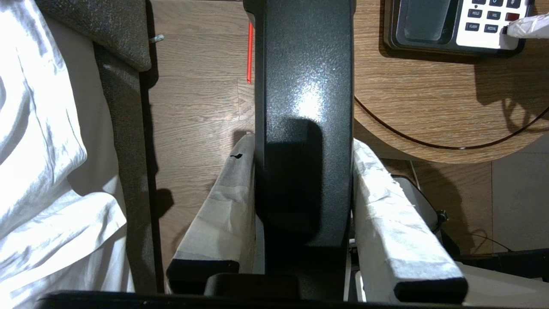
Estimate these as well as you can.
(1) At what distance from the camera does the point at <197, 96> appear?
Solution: ~86.1 cm
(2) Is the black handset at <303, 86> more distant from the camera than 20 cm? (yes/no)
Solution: No
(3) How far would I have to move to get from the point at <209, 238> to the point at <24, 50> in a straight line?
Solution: ~33.5 cm
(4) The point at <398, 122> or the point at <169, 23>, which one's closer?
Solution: The point at <398, 122>
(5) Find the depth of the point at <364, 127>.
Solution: ~32.5 cm
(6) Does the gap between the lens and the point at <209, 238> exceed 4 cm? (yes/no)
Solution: Yes
